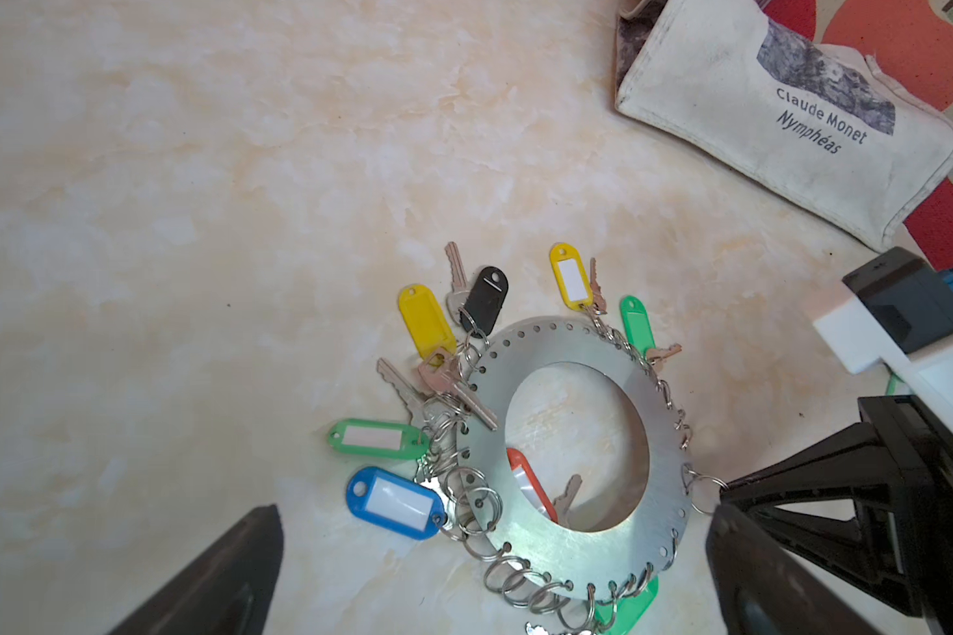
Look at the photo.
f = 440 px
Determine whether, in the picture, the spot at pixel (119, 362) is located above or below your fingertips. above
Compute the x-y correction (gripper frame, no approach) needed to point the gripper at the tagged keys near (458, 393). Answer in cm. 1.6 left and 7.4 down
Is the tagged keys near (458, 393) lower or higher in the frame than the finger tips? higher
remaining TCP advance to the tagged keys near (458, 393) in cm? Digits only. 12.7
